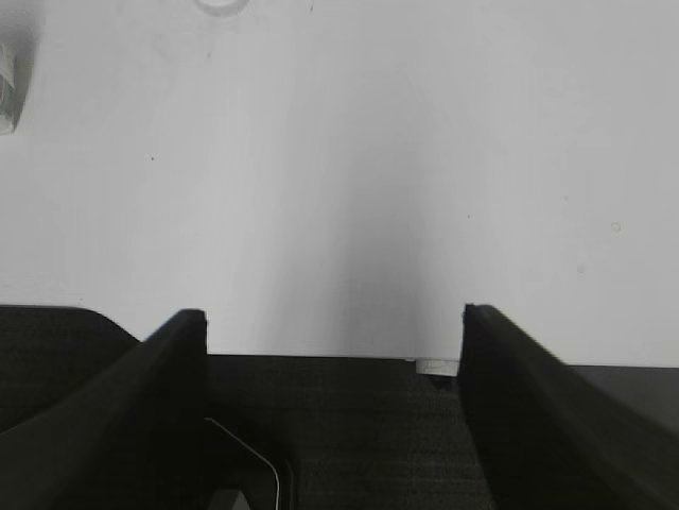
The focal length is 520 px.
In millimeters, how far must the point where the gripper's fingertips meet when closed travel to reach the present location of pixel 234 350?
192

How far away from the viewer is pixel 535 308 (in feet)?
1.018

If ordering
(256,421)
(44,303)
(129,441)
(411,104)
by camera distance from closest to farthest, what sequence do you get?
1. (129,441)
2. (44,303)
3. (411,104)
4. (256,421)

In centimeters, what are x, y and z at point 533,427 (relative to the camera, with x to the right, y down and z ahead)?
(3.1, 3.1, 8.5)

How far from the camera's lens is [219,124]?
327mm

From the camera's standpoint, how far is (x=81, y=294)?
0.302m

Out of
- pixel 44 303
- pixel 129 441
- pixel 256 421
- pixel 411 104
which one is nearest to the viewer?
pixel 129 441

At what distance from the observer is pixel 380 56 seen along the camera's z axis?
0.341 metres

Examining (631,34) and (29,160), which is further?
(631,34)

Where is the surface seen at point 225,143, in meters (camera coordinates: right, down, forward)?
(-0.073, -0.057, 0.325)

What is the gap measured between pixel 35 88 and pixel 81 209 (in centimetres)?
8.5

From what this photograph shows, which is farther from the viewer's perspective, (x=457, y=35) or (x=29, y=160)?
(x=457, y=35)

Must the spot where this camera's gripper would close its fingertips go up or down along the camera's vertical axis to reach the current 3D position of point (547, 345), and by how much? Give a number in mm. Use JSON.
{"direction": "down", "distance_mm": 39}

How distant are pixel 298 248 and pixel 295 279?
0.019 m

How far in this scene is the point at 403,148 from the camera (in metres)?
0.328

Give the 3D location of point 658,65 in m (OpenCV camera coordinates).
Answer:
(0.209, -0.112, 0.346)

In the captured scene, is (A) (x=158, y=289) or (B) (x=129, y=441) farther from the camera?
(A) (x=158, y=289)

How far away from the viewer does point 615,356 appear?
30.6cm

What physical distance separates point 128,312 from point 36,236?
0.072 m

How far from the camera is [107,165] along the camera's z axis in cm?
31.9

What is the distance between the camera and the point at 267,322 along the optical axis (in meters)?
0.303

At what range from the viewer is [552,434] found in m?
0.077

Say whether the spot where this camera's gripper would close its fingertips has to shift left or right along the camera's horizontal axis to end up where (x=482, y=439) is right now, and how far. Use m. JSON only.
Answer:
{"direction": "right", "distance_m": 0.030}

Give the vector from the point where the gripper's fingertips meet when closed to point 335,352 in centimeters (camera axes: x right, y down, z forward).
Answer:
(-0.2, 4.2, 18.0)

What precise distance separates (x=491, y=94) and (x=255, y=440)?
933 millimetres

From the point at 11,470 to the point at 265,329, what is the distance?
0.789ft

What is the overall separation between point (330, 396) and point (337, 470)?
0.472 ft
